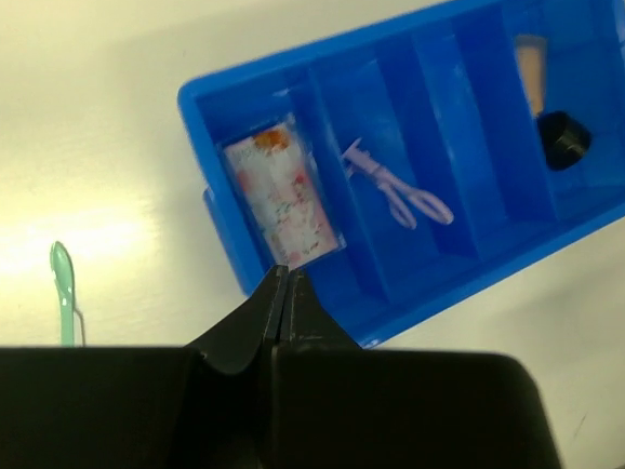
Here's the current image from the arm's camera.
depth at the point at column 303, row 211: 331 mm
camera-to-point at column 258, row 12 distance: 324 mm
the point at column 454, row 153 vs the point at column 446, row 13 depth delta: 102 mm
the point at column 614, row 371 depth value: 473 mm
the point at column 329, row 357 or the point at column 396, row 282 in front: the point at column 329, row 357
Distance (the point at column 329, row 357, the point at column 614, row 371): 568 mm
